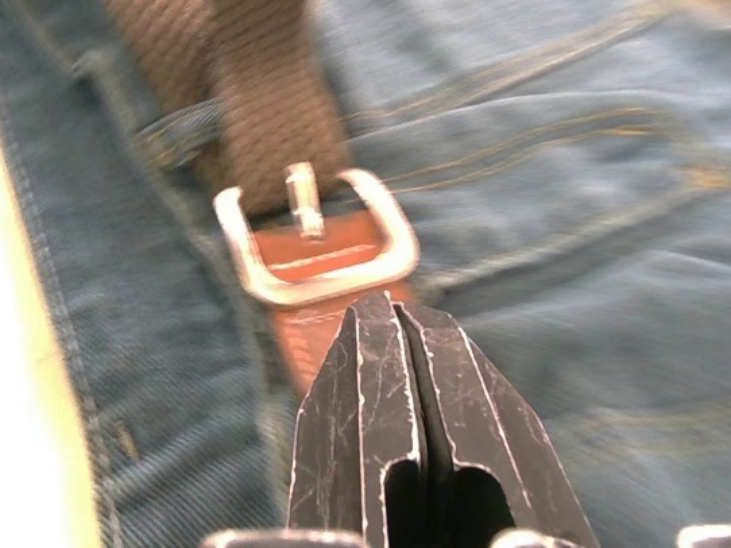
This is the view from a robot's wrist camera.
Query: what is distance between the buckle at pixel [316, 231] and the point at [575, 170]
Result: I'd say 3.6 in.
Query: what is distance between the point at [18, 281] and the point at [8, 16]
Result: I'd say 3.8 in.
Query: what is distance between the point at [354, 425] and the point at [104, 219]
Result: I'd say 4.1 in.
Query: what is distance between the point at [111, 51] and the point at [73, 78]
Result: I'd say 0.6 in.
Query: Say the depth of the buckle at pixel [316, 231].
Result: The depth is 5.3 in.
